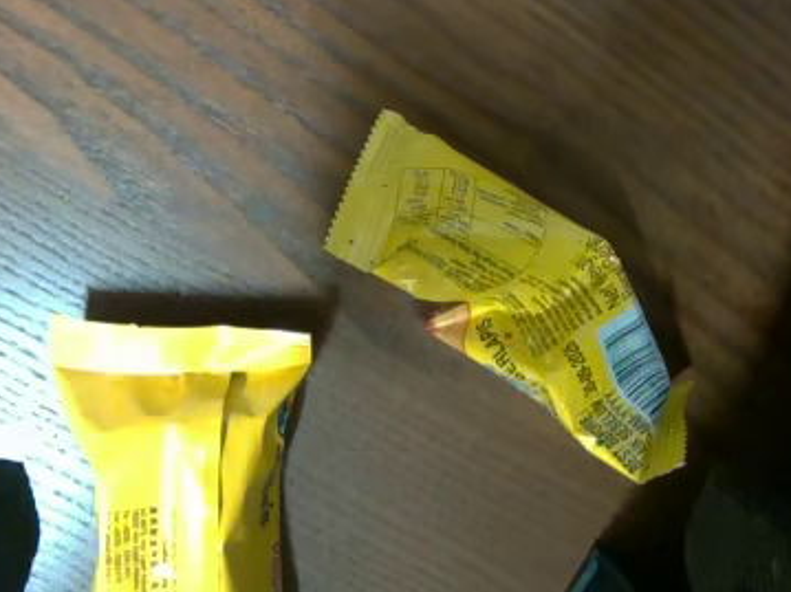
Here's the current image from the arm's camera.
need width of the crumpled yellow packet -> Approximately 4 cm
